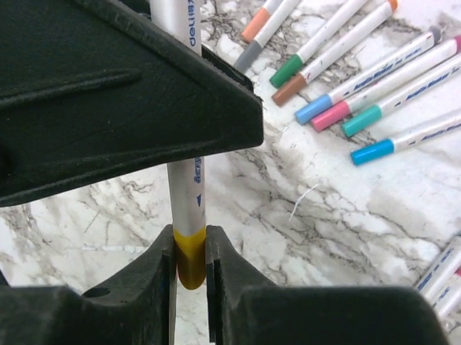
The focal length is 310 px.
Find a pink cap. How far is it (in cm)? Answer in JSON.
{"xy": [337, 111], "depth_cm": 25.8}
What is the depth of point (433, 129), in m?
0.233
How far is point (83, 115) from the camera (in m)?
0.079
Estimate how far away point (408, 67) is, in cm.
24.3
